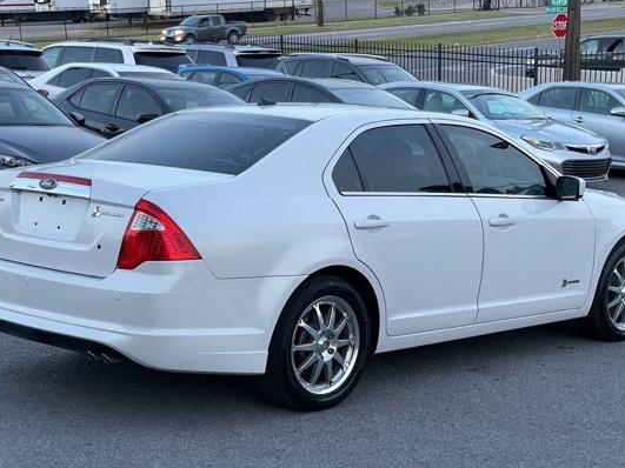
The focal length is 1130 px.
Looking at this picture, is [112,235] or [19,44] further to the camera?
[19,44]

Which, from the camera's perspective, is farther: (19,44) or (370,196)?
(19,44)

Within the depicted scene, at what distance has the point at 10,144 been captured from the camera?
11.5 meters

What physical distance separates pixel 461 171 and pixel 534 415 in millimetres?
1515

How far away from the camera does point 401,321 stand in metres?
6.16

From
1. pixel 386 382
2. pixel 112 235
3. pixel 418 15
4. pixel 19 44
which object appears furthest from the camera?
pixel 418 15

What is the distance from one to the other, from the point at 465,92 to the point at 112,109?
19.0 ft

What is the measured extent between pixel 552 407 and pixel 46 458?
2.73 m

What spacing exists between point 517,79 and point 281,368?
2731 cm

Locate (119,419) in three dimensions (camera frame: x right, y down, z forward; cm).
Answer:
(-95, 92, 560)

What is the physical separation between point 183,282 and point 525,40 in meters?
49.7

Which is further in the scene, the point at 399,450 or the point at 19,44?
the point at 19,44

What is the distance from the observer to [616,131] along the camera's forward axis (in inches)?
725

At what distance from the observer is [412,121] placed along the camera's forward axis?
21.4ft

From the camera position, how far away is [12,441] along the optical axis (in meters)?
5.23

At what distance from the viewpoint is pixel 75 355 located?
672cm

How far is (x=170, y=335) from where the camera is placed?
5.21 metres

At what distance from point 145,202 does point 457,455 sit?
1.88 metres

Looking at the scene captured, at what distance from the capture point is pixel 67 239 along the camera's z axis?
17.9ft

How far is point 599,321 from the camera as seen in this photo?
7.54 metres

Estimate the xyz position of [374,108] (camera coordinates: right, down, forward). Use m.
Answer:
(0.37, -0.74, 6.68)

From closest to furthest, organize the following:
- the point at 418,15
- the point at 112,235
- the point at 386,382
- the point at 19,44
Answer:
1. the point at 112,235
2. the point at 386,382
3. the point at 19,44
4. the point at 418,15

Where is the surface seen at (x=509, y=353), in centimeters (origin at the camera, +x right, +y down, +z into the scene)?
(127, 77, 732)
